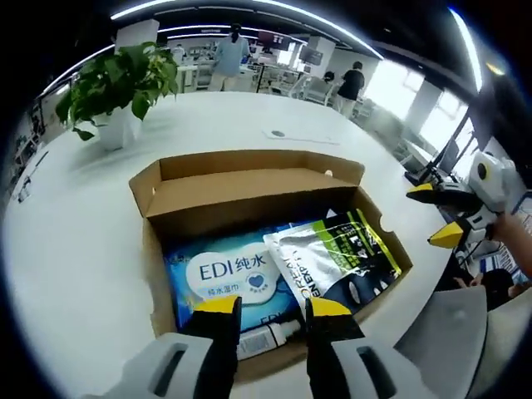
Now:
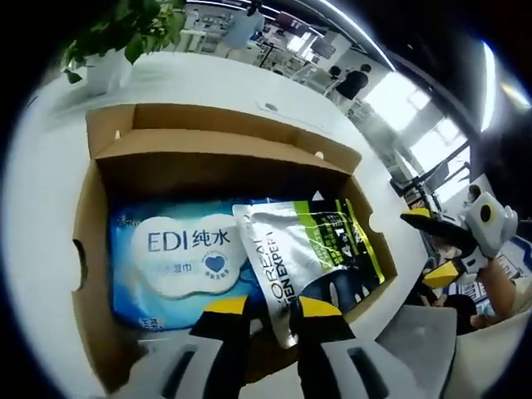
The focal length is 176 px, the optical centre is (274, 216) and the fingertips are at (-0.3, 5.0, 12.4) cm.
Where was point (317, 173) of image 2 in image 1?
[327, 193]
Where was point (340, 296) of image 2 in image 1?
[360, 292]
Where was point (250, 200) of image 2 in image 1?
[276, 228]
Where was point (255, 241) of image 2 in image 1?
[285, 259]
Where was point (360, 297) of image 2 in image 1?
[379, 290]
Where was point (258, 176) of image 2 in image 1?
[278, 207]
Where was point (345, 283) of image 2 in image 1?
[363, 280]
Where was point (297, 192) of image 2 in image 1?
[313, 212]
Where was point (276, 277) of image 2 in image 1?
[304, 284]
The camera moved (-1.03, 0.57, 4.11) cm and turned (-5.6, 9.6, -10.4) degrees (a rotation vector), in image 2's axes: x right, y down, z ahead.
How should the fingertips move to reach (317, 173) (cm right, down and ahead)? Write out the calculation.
In image 1: (327, 193)
Lens distortion: too large to triangulate
Depth ≈ 19.8 cm
Right of the camera ≈ 5.1 cm
Down from the camera ≈ -5.1 cm
Offset = (right, down, depth) - fingertips = (5.1, -5.1, 19.8) - (-0.3, 5.0, 12.4) = (5.4, -10.1, 7.4) cm
Would closing now pinch that exact spot? no
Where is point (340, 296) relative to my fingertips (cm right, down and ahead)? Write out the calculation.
In image 1: (360, 292)
Lens distortion: too large to triangulate
Depth ≈ 13.9 cm
Right of the camera ≈ 6.0 cm
Down from the camera ≈ 7.2 cm
Offset = (right, down, depth) - fingertips = (6.0, 7.2, 13.9) - (-0.3, 5.0, 12.4) = (6.3, 2.2, 1.5) cm
Would closing now pinch that exact spot? no
